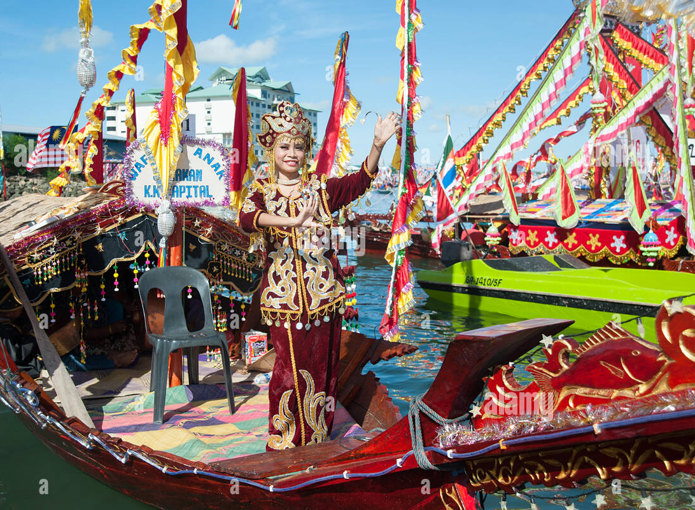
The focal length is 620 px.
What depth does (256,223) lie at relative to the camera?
4.15m

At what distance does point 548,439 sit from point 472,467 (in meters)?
0.56

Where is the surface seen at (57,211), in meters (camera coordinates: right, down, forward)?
(-2.74, -0.41, 5.76)

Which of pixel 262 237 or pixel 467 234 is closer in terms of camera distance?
pixel 262 237

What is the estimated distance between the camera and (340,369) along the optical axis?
5634 millimetres

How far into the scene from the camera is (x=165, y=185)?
5.56 m

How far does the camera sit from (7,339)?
5999mm

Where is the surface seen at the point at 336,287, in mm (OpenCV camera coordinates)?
(-79, 230, 4312)

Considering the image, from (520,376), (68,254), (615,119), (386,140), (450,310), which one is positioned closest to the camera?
(386,140)

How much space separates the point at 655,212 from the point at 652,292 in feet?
11.7

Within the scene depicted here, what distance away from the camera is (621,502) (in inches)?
118

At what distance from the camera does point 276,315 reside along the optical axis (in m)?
4.21

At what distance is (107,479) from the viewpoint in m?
4.52

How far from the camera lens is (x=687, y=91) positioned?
11.4m

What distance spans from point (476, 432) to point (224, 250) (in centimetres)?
419

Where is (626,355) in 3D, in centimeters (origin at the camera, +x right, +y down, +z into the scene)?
(106, 38, 236)

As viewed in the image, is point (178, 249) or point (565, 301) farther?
point (565, 301)

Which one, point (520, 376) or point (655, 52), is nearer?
point (520, 376)

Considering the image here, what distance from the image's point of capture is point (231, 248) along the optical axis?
6.53 metres

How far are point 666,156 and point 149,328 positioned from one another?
46.1 feet

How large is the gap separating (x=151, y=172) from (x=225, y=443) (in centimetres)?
255

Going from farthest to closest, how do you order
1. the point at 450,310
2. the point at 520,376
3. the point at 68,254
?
the point at 450,310
the point at 520,376
the point at 68,254

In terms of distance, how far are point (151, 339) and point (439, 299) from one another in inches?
424
